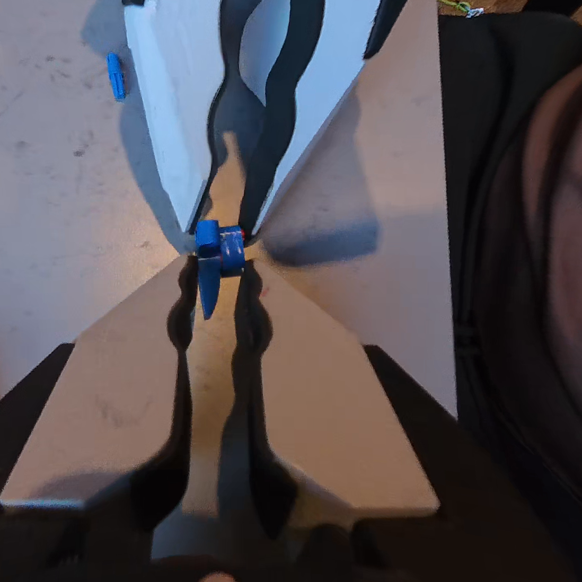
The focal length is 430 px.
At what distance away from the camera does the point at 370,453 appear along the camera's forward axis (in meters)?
0.074

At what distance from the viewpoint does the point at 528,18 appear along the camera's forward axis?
0.322 meters

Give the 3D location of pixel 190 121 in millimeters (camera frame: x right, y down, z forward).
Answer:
(-29, -47, 117)

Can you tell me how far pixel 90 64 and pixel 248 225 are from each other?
9.1cm

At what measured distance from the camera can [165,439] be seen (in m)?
0.070

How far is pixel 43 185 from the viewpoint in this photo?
0.468 ft

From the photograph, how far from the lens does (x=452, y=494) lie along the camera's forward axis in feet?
0.227

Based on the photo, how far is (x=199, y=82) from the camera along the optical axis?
0.113 metres

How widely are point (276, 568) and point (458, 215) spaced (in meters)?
0.264

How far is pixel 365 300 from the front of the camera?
0.547ft

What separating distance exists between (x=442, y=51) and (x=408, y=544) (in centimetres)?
32.4

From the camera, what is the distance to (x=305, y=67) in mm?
126

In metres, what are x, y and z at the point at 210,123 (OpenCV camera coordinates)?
(-0.024, -0.048, 0.121)

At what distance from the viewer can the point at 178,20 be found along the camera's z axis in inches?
4.08

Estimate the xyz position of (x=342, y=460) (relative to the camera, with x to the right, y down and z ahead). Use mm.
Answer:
(8, 28, 72)
